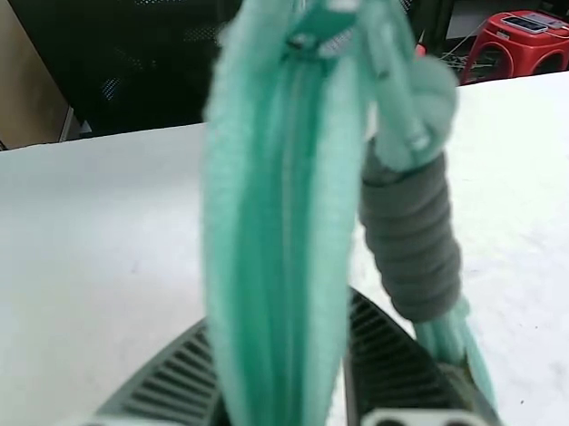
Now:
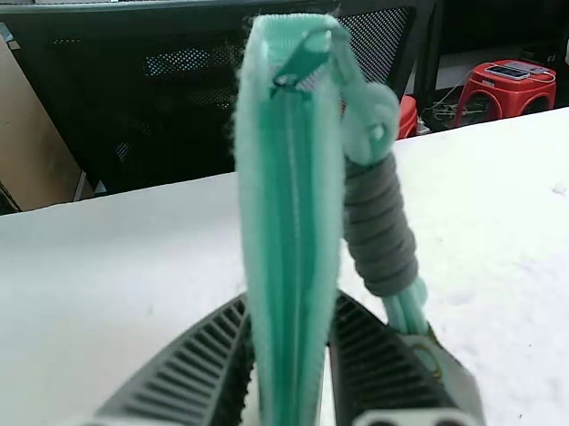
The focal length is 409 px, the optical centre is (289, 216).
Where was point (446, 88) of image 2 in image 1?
[457, 38]
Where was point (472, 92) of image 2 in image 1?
[484, 44]
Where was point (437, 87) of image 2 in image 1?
[449, 36]
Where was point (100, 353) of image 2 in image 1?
[81, 313]
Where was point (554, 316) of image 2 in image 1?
[563, 297]
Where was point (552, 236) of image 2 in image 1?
[566, 210]
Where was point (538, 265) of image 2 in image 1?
[550, 241]
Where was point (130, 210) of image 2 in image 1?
[116, 157]
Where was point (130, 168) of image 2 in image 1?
[117, 108]
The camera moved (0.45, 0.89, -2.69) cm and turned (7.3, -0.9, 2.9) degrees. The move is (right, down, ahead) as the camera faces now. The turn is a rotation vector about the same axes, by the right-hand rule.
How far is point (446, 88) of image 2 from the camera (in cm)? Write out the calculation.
Same point in image 1: (457, 38)
Lens distortion: small
With the camera's turn undone = (457, 38) rotated by (-7.3, 0.9, -2.9) degrees = (449, 88)
Parallax in x = 449 − 446 = 3 px, too small to triangulate
Estimated depth ≈ 191.6 cm
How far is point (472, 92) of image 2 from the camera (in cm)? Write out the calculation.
Same point in image 1: (484, 44)
Lens distortion: small
With the camera's turn undone = (484, 44) rotated by (-7.3, 0.9, -2.9) degrees = (476, 92)
Parallax in x = 476 − 472 = 4 px, too small to triangulate
Estimated depth ≈ 152.3 cm
